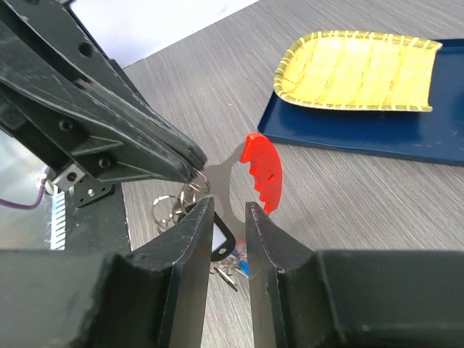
> Suppose the tray at [424, 137] gets nudged to the left in the picture; would it end up more centred? Format: JSON
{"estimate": "yes"}
> Would swinging the camera right bring the tray at [424, 137] closer to the middle of the image? Format: JSON
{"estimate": "yes"}
